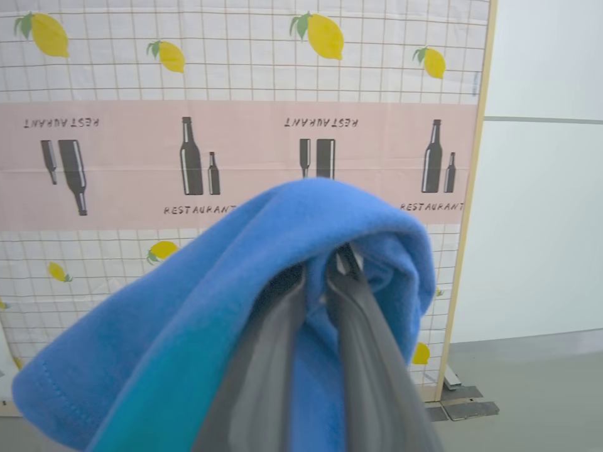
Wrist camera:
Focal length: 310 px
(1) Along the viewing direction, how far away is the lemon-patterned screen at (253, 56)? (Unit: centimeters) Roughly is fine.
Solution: 66 centimeters.
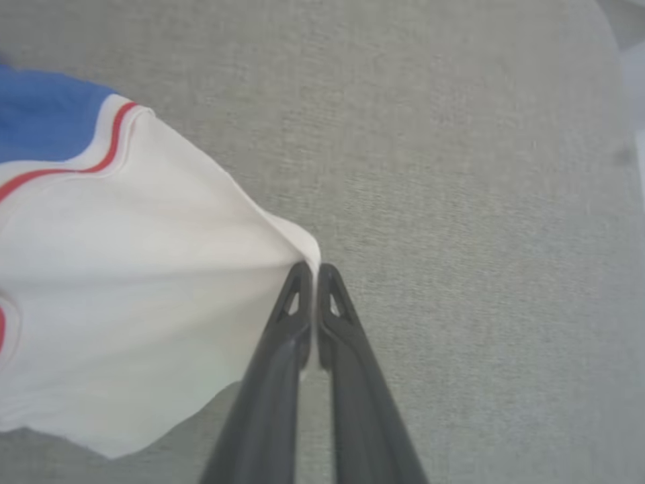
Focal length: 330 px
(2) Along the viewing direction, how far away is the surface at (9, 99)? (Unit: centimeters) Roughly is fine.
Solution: 12 centimeters.
